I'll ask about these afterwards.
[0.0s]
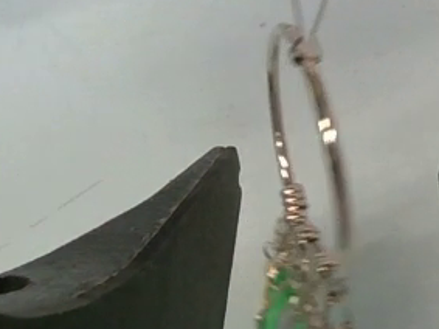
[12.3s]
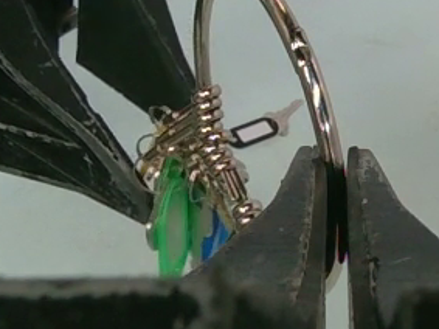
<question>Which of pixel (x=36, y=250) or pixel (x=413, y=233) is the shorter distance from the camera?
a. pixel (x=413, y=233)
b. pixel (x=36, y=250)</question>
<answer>a. pixel (x=413, y=233)</answer>
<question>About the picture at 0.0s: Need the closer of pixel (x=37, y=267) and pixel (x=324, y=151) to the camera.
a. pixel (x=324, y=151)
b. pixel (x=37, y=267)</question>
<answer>b. pixel (x=37, y=267)</answer>
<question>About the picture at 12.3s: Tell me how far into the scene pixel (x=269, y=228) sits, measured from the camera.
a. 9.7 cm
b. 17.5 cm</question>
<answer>a. 9.7 cm</answer>
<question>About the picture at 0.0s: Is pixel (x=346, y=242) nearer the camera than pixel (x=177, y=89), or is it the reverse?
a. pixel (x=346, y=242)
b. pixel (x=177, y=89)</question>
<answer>a. pixel (x=346, y=242)</answer>
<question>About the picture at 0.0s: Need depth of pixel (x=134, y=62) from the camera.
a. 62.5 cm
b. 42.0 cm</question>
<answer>b. 42.0 cm</answer>
